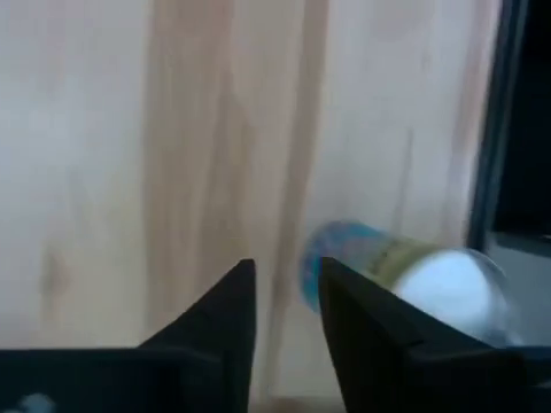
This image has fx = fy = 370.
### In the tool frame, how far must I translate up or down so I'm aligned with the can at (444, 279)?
3.8 centimetres down

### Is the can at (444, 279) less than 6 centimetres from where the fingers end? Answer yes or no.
No

